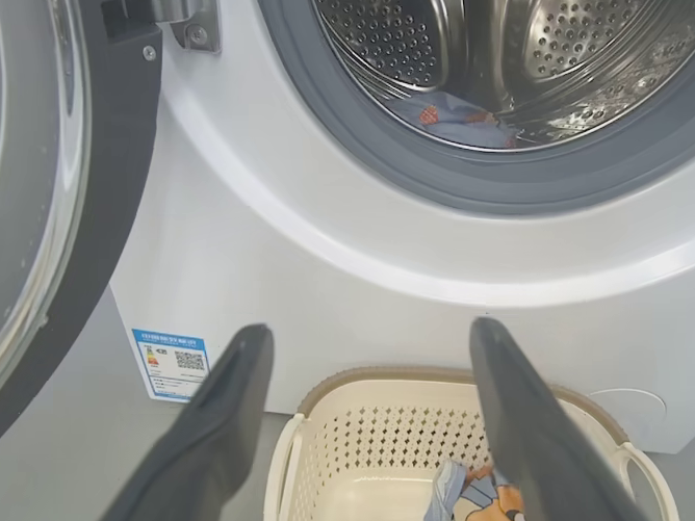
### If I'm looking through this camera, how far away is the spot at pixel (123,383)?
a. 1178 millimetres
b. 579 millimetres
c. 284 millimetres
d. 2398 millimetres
b.

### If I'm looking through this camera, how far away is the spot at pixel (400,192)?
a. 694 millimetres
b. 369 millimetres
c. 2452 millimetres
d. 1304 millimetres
b.

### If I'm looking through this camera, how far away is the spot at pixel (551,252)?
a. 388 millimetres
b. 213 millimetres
a.

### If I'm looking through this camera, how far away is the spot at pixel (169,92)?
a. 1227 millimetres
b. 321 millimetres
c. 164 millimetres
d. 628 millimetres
b.

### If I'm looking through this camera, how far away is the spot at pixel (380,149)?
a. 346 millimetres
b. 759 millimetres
a.

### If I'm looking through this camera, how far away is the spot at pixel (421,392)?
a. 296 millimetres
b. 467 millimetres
b.

